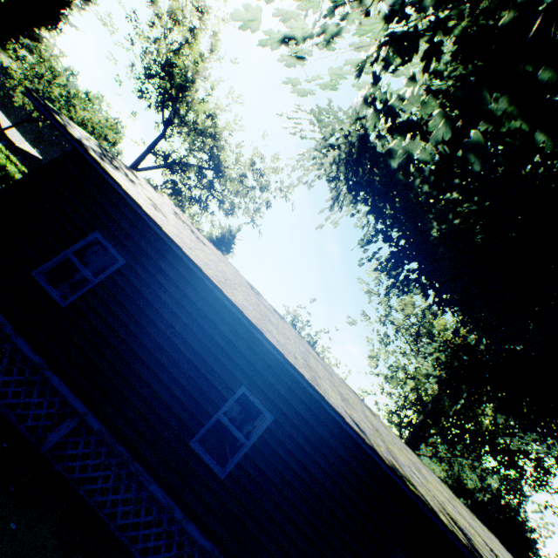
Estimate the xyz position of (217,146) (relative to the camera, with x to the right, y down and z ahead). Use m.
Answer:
(-5.04, -10.90, 22.88)

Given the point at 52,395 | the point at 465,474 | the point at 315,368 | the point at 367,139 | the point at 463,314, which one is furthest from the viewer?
the point at 465,474

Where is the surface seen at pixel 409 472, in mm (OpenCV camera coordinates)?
(3106, 4623, 6648)

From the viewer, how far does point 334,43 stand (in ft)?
19.8

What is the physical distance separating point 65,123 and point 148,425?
22.1 feet

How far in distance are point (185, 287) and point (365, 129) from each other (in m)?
7.13

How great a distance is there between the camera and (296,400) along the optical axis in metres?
6.63

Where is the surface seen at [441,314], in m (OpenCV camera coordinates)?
(6.30, 1.37, 10.80)

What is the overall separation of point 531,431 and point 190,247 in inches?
479

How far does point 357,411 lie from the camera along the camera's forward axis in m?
7.80

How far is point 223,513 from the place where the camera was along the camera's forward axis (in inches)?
225

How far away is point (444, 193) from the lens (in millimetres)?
6410

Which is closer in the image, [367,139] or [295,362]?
[295,362]

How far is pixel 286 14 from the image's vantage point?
533 cm

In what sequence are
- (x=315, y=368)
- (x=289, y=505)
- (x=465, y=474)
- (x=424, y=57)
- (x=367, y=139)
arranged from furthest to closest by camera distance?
(x=465, y=474) > (x=367, y=139) > (x=315, y=368) > (x=289, y=505) > (x=424, y=57)

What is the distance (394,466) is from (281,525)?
2.70 metres

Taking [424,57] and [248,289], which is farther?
[248,289]

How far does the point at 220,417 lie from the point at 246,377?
3.24 ft

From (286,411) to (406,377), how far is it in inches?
894

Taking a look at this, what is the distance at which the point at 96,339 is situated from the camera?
6.02m

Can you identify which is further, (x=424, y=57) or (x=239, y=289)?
(x=239, y=289)

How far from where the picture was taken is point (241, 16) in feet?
17.7

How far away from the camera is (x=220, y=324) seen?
6.70 meters
